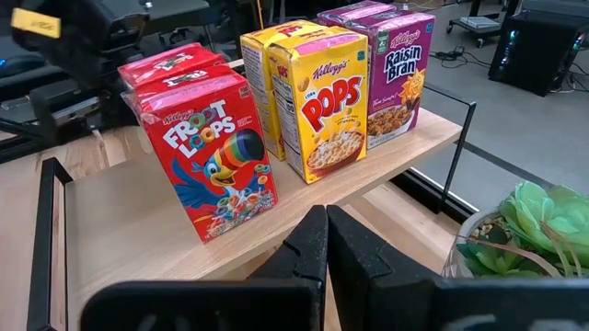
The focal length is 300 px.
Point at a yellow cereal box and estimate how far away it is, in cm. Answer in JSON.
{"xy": [317, 59], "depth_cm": 22.2}
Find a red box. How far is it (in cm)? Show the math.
Location: (189, 58)
Edge pixels: (122, 78), (210, 52)
Span in the image = sqrt((210 - 122)**2 + (78 - 52)**2) = 92 px
Physical span ~ 6.5 cm
Depth = focal length * physical span / span in the image = 300 * 6.5 / 92 = 21.2 cm
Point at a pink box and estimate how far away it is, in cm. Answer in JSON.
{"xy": [338, 17], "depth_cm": 28.6}
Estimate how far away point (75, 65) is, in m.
0.29
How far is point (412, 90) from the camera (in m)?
0.30
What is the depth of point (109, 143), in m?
0.64
